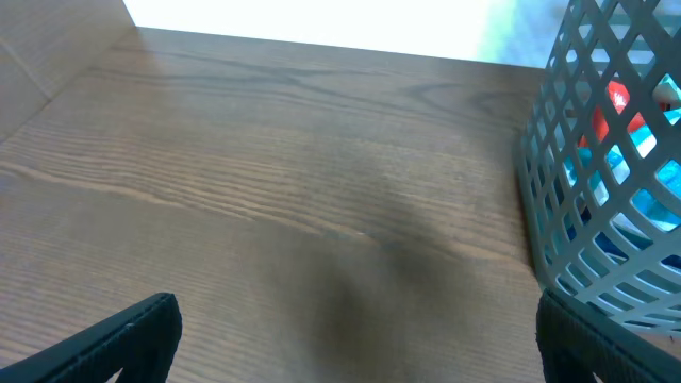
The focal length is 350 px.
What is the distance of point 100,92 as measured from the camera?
20.82 inches

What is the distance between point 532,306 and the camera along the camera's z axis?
12.22 inches

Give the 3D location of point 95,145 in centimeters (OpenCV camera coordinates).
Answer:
(-33.1, -6.3, 45.7)

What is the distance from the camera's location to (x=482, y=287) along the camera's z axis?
12.76 inches

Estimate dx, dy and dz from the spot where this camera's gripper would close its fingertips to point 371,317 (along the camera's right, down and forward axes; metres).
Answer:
(0.027, 0.079, 0.215)

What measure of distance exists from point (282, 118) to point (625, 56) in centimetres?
37.4

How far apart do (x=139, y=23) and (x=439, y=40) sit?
55.4 cm

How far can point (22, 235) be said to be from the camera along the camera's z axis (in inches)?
14.73

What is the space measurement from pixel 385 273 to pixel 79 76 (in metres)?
0.586

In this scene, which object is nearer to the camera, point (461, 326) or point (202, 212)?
point (461, 326)

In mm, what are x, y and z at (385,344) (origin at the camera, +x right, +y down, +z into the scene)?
(37, 131, 296)

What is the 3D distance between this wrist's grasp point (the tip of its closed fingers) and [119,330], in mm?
52

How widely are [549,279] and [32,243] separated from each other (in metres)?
0.516

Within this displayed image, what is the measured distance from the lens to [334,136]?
453 millimetres

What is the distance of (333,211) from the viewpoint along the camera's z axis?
381mm

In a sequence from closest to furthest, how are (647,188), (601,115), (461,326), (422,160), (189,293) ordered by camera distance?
(647,188) → (601,115) → (461,326) → (189,293) → (422,160)

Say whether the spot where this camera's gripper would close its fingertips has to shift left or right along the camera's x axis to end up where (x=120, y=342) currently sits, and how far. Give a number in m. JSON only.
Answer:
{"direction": "left", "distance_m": 0.045}

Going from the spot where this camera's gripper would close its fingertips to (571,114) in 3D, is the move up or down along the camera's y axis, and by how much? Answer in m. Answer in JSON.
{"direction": "up", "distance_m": 0.094}

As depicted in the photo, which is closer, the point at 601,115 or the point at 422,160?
the point at 601,115

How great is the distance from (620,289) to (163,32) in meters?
0.749

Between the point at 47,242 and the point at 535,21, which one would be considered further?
the point at 535,21

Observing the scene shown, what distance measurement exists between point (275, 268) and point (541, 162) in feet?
0.900

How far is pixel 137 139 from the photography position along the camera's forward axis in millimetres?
460

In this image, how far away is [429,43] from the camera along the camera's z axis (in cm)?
54.6

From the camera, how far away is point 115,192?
408 mm

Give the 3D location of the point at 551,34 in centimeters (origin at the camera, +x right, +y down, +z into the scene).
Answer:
(30.2, -22.8, 49.4)

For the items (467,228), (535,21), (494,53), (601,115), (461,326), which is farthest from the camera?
(494,53)
